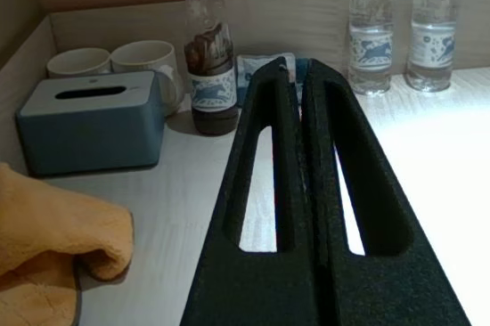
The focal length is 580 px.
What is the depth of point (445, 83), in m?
0.862
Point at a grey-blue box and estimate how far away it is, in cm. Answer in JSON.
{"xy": [89, 118], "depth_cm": 69.1}
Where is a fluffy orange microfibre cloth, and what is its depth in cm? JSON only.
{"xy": [53, 230], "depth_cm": 52.5}
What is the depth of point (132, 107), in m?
0.688
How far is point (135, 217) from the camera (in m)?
0.643
